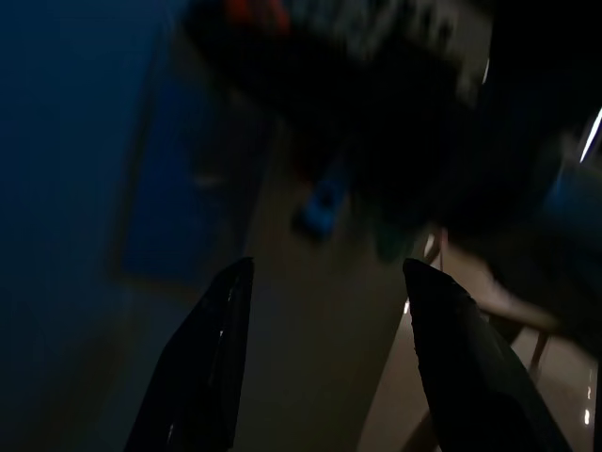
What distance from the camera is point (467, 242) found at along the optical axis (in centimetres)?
13.9

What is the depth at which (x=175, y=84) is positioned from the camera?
0.154 metres

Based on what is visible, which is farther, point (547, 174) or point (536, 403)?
point (547, 174)

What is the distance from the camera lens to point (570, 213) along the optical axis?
0.407 feet

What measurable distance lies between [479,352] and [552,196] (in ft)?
0.258

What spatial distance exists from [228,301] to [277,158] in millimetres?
147

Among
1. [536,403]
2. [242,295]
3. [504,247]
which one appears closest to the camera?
[536,403]

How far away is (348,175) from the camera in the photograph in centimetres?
12.6

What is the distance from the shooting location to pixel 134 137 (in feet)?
0.496

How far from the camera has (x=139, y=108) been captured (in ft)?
0.487

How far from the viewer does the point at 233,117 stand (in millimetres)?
184

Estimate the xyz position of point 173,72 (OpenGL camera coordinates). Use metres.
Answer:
(-0.052, 0.063, -0.152)

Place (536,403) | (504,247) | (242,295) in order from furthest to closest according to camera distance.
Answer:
(504,247) → (242,295) → (536,403)

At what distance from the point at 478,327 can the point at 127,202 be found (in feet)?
0.461

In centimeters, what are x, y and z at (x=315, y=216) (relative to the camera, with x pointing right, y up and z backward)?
(0.5, 0.3, -12.1)

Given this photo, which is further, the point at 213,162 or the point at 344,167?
the point at 213,162

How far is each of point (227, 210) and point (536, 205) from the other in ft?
0.470

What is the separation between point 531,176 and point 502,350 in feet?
0.239

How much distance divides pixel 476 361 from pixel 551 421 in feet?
0.046

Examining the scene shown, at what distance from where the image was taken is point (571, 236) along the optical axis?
4.95 inches

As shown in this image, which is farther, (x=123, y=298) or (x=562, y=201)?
(x=123, y=298)

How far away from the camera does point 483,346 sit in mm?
72

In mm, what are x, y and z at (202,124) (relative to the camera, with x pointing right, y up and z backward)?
(-45, 47, -171)
